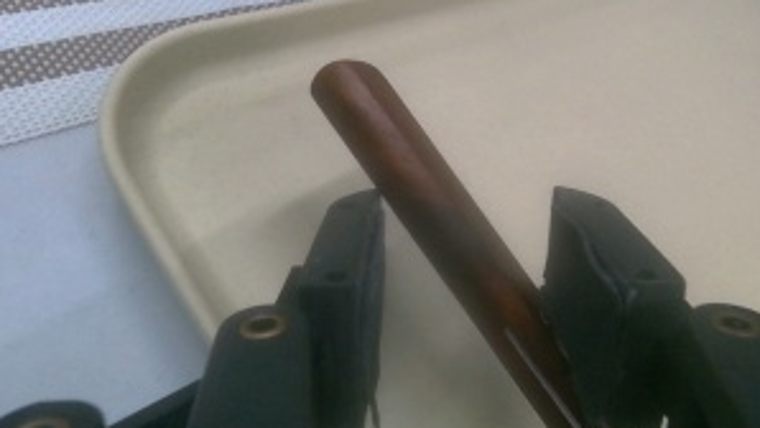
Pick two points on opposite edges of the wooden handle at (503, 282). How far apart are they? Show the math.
True size ≈ 1.1 cm
Endpoints: (468, 307), (522, 269)
Size in pixels = √((522 − 468)² + (307 − 269)²) = 66 px
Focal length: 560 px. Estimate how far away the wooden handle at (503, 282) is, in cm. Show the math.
Distance from the camera = focal length × true size ÷ size in pixels = 560 × 1.1 ÷ 66 = 9.3 cm
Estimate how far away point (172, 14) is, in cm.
15.0
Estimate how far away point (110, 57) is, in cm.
13.6
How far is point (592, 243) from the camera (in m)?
0.082
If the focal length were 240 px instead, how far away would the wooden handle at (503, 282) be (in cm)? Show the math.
Distance from the camera = focal length × true size ÷ size in pixels = 240 × 1.1 ÷ 66 = 4.0 cm
